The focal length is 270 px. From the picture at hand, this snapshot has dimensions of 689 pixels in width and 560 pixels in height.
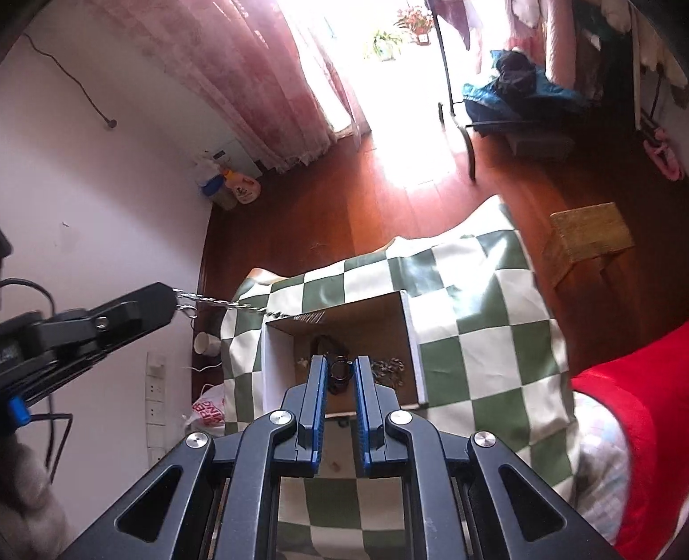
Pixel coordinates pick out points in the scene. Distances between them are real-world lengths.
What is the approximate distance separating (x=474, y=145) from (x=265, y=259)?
3.466 feet

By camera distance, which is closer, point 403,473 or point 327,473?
point 403,473

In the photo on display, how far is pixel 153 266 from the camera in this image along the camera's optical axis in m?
0.913

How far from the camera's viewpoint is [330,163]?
1.259 m

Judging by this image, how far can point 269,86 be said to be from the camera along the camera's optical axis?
0.877 m

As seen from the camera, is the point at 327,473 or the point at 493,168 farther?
the point at 493,168

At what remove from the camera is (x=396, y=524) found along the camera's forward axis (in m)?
0.231

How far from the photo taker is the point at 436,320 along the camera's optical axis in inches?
13.05

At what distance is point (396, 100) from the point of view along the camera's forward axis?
1.322 m

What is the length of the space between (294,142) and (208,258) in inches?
27.71

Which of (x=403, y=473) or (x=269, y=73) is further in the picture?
(x=269, y=73)

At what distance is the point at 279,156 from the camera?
1.259m

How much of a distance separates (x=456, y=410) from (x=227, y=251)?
125.6 centimetres

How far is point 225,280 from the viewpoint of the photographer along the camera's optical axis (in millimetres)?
1189

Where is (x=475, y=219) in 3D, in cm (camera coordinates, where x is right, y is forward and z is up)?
(23.3, 44.0, 10.9)

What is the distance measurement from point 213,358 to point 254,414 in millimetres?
766

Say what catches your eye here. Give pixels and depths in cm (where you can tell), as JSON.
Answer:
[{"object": "chain", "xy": [234, 305]}, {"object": "box", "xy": [412, 334], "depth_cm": 26.0}, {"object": "small woven stool", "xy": [590, 236]}, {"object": "dark ring", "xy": [340, 369]}]

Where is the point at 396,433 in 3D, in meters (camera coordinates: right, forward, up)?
(0.015, 0.071, -0.045)
